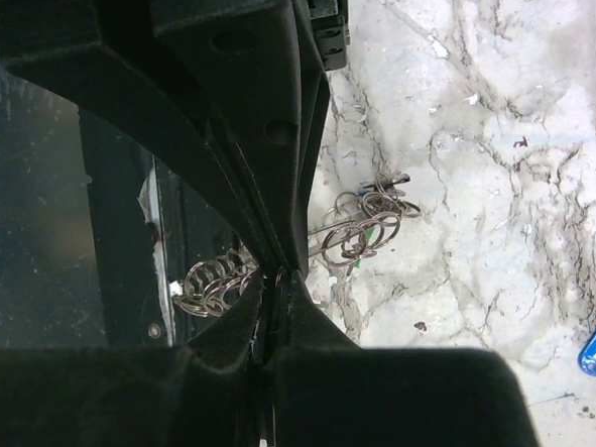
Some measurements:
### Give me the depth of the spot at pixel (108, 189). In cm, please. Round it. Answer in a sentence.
Relative to the camera, the spot at pixel (108, 189) sits at a depth of 32 centimeters.

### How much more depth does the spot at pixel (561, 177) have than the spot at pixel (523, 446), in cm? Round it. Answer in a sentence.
Behind the spot at pixel (523, 446), at a greater camera distance, sits the spot at pixel (561, 177), by 25 centimeters.

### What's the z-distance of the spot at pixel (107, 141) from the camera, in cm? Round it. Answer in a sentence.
From the look of it, the spot at pixel (107, 141) is 32 centimeters from the camera.

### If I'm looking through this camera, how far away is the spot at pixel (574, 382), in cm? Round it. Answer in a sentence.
From the lens, the spot at pixel (574, 382) is about 29 centimeters away.

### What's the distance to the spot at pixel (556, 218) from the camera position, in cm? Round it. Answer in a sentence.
The range from the camera to the spot at pixel (556, 218) is 28 centimeters.

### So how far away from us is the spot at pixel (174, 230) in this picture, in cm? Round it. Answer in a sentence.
The spot at pixel (174, 230) sits 32 centimeters from the camera.

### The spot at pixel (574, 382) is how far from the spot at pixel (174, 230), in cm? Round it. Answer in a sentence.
The distance from the spot at pixel (174, 230) to the spot at pixel (574, 382) is 33 centimeters.

